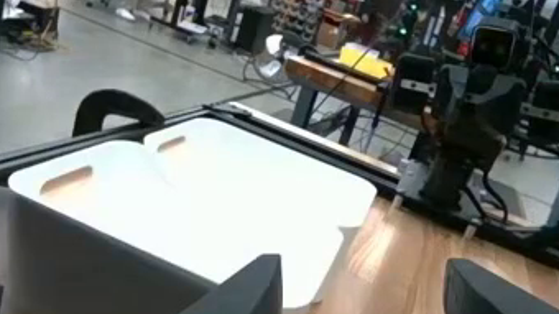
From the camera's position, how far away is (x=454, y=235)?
2.174 ft

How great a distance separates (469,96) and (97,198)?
0.362m

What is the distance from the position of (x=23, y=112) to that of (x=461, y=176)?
8.882 ft

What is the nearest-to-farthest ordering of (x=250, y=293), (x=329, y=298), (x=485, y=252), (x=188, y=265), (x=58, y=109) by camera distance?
(x=250, y=293), (x=188, y=265), (x=329, y=298), (x=485, y=252), (x=58, y=109)

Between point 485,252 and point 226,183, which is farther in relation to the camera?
point 485,252

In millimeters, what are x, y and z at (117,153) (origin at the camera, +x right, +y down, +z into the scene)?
(-125, -2, 428)

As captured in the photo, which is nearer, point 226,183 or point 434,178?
point 226,183

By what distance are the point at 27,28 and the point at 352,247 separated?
392.0cm

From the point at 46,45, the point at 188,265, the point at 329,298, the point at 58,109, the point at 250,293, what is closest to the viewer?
the point at 250,293

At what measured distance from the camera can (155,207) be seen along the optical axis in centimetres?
45.7

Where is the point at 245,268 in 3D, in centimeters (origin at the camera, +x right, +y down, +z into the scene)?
(-0.6, 2.0, 9.6)

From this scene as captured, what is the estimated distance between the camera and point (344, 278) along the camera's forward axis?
47.3cm

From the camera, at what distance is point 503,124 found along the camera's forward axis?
1.762ft

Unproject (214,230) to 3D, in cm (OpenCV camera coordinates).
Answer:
(-5.4, 6.3, 45.2)

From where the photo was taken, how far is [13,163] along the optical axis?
474 millimetres

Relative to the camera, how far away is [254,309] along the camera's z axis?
78 millimetres

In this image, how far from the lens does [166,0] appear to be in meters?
4.796

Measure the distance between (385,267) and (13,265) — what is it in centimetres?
32.1

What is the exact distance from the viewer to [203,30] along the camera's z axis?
186.57 inches

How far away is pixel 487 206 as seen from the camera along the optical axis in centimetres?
77.1

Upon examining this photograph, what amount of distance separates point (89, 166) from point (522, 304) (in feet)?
1.210

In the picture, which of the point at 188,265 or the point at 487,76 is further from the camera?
the point at 487,76

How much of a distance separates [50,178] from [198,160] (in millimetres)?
206
